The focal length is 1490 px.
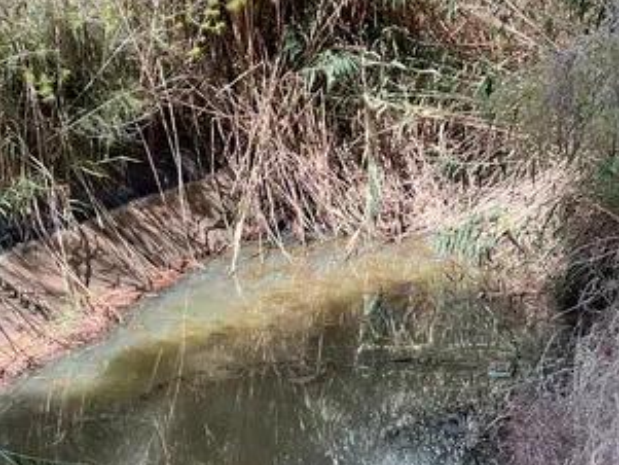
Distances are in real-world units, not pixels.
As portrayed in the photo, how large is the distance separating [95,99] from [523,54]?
9.66ft

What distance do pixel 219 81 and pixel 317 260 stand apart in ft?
4.61

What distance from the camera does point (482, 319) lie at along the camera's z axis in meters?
8.38

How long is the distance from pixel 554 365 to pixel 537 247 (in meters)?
2.23

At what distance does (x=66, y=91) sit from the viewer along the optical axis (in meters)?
9.06

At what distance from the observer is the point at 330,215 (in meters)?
9.91

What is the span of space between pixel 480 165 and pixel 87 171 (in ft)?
8.53

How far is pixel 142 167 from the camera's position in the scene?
31.7 ft

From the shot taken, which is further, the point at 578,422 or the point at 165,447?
the point at 165,447

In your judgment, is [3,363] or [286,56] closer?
[3,363]

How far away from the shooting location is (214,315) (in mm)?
8833

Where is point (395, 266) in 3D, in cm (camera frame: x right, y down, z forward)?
(55, 22, 944)

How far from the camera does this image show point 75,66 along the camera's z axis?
9.13 metres

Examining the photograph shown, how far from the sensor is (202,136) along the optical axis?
1002 centimetres

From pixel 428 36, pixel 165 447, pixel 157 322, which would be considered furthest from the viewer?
pixel 428 36

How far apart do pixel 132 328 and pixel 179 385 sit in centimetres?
79

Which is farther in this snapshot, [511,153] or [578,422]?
[511,153]

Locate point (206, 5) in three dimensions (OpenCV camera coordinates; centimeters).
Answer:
(-67, -148, 983)

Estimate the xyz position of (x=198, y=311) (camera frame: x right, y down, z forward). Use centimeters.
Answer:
(-66, 47, 888)

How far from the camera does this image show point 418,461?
6.85 meters

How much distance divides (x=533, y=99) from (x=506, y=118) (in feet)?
5.03

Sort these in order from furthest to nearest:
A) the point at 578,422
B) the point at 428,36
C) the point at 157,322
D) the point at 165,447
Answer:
the point at 428,36 → the point at 157,322 → the point at 165,447 → the point at 578,422

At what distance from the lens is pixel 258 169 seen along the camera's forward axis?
988 cm
